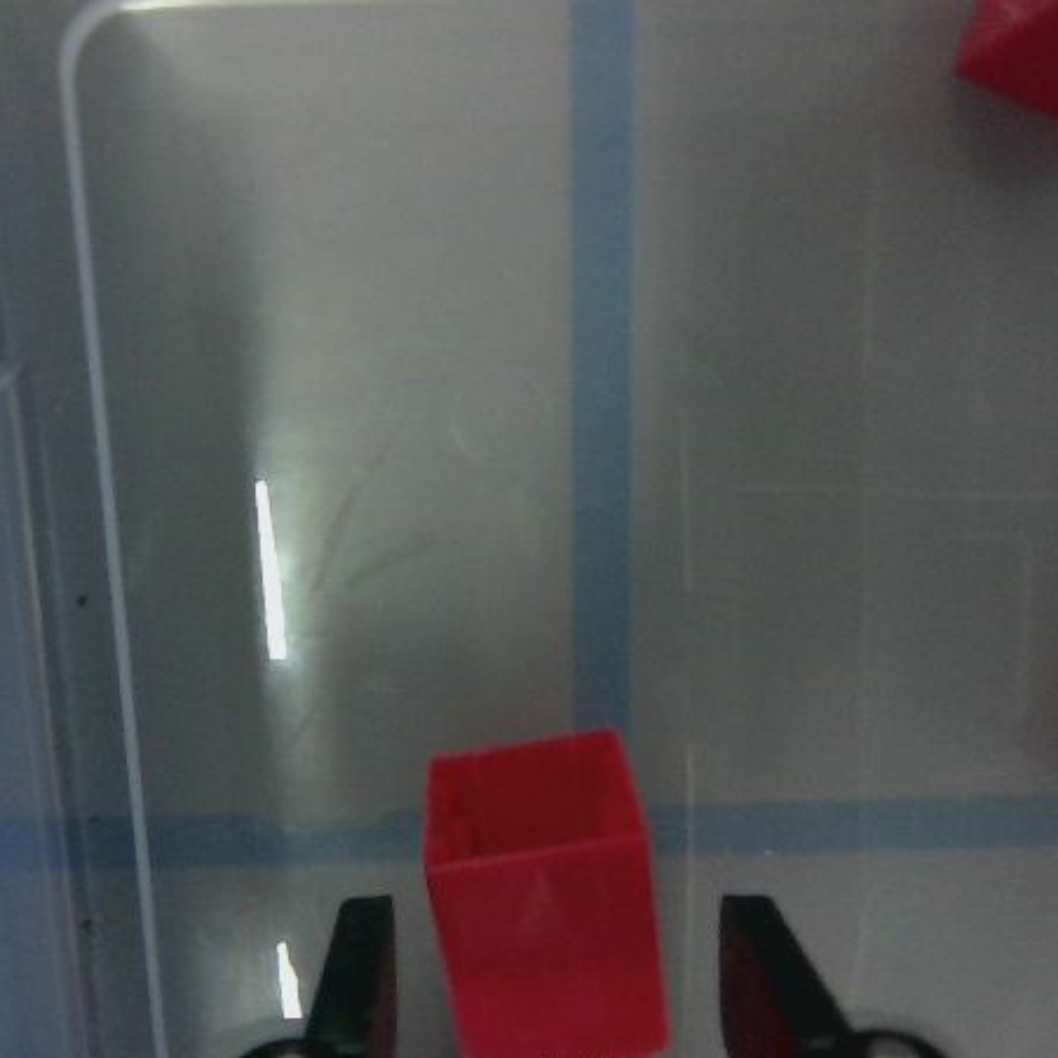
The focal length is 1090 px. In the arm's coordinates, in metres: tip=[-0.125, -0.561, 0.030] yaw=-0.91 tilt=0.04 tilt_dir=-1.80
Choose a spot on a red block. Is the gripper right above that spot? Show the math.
Red block: pixel (538, 930)
Going straight down, the gripper lands at: (555, 957)
Offset right in the picture ≈ -0.003 m
Offset up in the picture ≈ 0.007 m
Picture right, in the arm's axes = (cos(yaw), sin(yaw)) = (cos(-0.91), sin(-0.91)) = (0.614, -0.790)
Picture up, in the arm's axes = (-sin(yaw), cos(yaw)) = (0.790, 0.614)
Move = offset right * picture right + offset up * picture up = -0.003 * (0.614, -0.790) + 0.007 * (0.790, 0.614) = (0.004, 0.007) m
New position = tip + move = (-0.125, -0.561) + (0.004, 0.007) = (-0.121, -0.554) m
Distance to move = sqrt(0.004^2 + 0.007^2) = 0.008 m
Lined up (within 0.02 m)? 0.008 < 0.02, so yes
